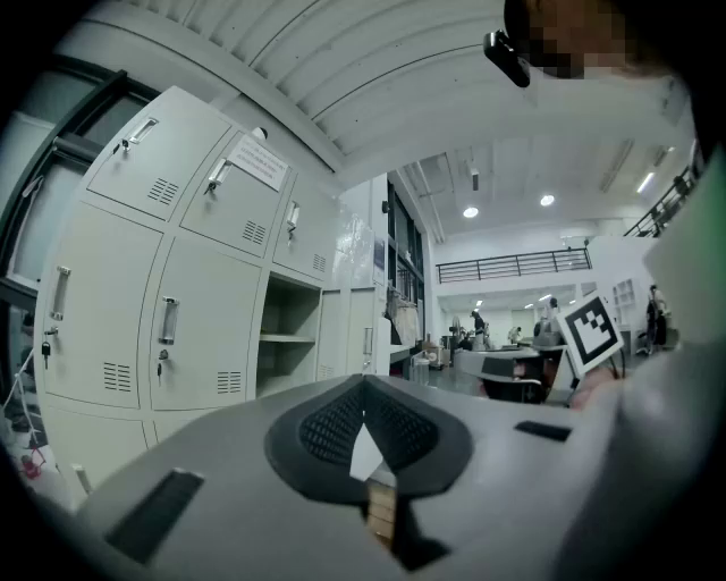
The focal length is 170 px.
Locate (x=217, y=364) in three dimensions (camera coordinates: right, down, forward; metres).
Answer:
(-0.384, 0.197, 0.352)

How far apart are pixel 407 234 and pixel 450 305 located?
10.793 ft

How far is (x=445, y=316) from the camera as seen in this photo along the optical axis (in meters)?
6.08

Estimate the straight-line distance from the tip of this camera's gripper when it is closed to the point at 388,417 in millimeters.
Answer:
35

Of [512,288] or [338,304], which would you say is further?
[512,288]

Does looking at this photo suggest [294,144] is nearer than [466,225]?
Yes

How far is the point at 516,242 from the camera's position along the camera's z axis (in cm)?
472.3

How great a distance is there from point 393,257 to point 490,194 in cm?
436.6

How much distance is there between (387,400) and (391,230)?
3.68m

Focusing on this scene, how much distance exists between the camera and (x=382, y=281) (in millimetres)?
2258

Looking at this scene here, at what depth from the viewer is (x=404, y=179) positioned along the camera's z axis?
3.85m

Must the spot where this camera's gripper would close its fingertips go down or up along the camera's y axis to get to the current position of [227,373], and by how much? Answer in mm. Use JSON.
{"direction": "down", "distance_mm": 176}

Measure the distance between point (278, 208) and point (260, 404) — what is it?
2.169ft

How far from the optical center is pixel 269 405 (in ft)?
0.21

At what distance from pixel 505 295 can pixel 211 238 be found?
22.914ft

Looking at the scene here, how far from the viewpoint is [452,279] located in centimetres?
585.7

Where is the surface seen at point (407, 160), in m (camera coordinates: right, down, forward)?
(0.408, -1.173, 1.301)

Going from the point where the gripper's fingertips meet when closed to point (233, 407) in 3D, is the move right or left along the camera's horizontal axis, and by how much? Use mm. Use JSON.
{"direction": "left", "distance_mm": 66}

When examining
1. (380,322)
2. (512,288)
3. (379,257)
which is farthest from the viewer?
(512,288)

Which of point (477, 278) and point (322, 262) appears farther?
point (477, 278)

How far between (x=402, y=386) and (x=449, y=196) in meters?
6.23

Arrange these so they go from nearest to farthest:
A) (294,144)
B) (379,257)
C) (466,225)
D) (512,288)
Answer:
(294,144), (379,257), (512,288), (466,225)

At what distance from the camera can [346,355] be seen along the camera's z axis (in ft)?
1.98

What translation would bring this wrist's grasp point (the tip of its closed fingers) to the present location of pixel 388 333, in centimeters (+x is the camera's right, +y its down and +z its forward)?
(16.1, 22.5, 97.8)

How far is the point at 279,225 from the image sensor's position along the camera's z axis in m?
0.56

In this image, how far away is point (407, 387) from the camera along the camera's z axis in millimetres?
87

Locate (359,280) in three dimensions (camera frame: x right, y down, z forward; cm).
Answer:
(-2.1, -5.8, 103.2)
